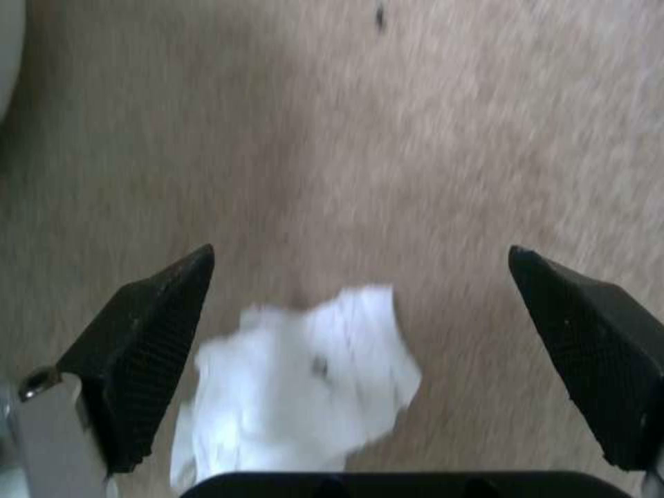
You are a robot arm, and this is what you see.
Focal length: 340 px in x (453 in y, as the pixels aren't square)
quick check: the spot at pixel 590,321 or the spot at pixel 335,80 closer to cam?
(A) the spot at pixel 335,80
(B) the spot at pixel 590,321
-> (B) the spot at pixel 590,321
The spot at pixel 189,418 — depth?
(A) 5.5 cm
(B) 34.6 cm
(C) 18.7 cm
(D) 10.1 cm
-> (C) 18.7 cm
Check whether the distance from the camera to the spot at pixel 487,203 exceeds 40 cm.
(A) Yes
(B) No
-> (B) No
What's the range from the camera to the spot at pixel 252,389?
(A) 18.1 cm
(B) 35.2 cm
-> (A) 18.1 cm
Along the viewing direction, how far away is the spot at pixel 200,409?
(A) 18.4 cm
(B) 9.0 cm
-> (A) 18.4 cm
